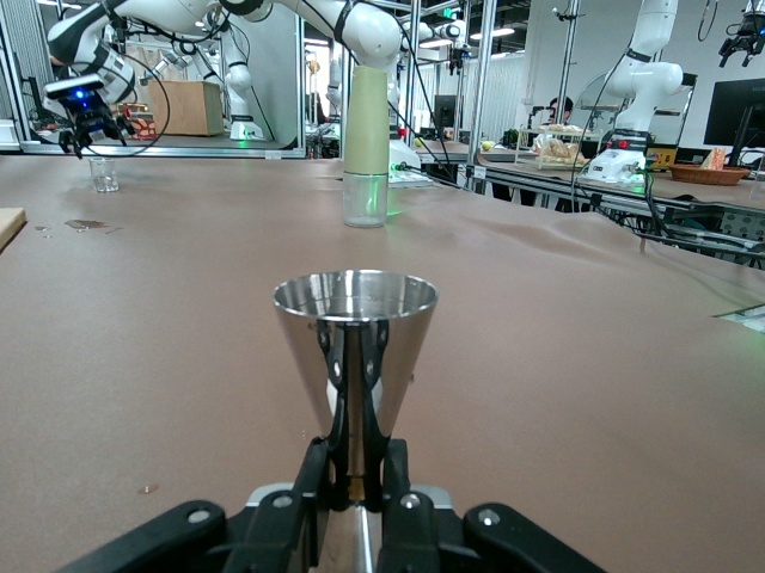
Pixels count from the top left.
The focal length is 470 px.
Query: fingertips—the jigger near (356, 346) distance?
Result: That's about 64 mm.
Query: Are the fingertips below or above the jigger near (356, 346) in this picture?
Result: The fingertips appear below the jigger near (356, 346) in the picture.
